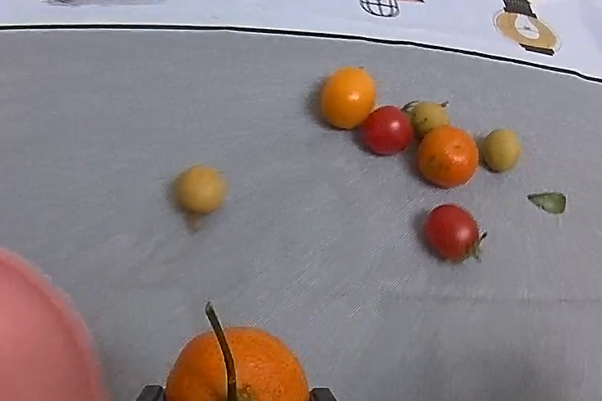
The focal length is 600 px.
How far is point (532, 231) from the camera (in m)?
0.366
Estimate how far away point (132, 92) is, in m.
0.388
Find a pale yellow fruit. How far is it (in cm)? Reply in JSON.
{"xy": [500, 151], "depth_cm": 37.4}
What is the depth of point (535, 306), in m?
0.340
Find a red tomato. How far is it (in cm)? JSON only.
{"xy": [389, 129], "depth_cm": 37.0}
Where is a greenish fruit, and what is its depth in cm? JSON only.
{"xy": [428, 116], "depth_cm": 37.6}
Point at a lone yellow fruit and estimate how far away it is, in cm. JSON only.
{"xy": [201, 189], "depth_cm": 34.0}
